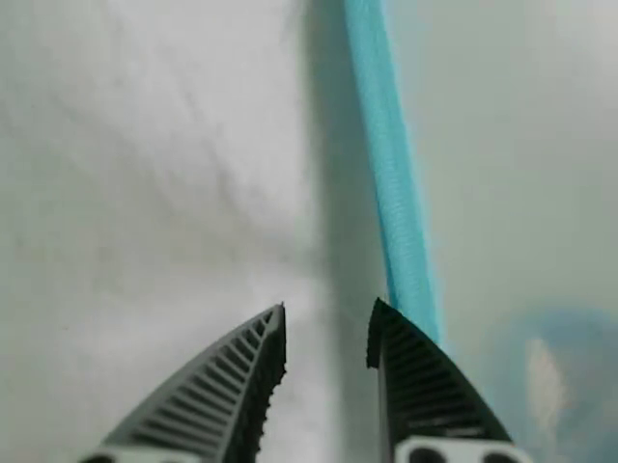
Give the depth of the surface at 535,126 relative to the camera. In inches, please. 5.6 inches
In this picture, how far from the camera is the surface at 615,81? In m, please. 0.139 meters
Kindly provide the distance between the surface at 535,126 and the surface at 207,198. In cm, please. 11.2 centimeters
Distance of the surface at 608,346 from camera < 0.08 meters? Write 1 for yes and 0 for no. 0
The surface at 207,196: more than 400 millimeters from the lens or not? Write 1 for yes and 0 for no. 0
